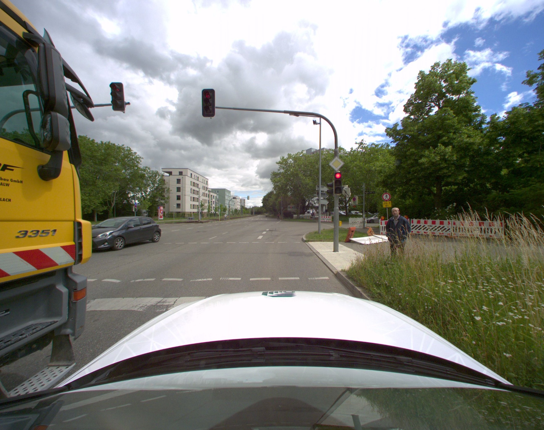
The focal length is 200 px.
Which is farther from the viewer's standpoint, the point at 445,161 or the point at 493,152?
the point at 493,152

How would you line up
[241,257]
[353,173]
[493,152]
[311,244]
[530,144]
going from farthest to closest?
[353,173] → [493,152] → [530,144] → [311,244] → [241,257]

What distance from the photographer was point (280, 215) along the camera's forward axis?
60.6m

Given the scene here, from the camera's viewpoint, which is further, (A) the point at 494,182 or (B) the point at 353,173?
(B) the point at 353,173

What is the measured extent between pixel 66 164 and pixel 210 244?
932 centimetres

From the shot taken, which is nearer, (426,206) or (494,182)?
(494,182)

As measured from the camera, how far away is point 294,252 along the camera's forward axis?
816 centimetres

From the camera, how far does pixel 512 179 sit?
37.8 ft

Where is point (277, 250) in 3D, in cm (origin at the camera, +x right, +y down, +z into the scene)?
(8, 152, 854)

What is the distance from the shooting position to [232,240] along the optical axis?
11842 millimetres

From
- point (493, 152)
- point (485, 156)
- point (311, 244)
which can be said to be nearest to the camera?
point (311, 244)

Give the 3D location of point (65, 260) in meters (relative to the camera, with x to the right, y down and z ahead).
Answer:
(-1.64, 0.36, 1.58)

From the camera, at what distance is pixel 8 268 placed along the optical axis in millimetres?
1247

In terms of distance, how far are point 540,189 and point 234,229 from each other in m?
20.1

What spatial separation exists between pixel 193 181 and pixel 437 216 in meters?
78.9

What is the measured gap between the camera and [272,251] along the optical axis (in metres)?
8.52

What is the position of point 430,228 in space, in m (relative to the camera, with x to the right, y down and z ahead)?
(2.81, 0.27, 3.70)

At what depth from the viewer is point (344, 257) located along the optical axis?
6.70 metres

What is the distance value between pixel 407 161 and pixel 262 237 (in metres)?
11.6

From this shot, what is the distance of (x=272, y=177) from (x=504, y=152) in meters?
36.3

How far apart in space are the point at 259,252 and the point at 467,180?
16509mm

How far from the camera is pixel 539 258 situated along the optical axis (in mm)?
2799

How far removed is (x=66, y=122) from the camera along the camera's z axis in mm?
1351
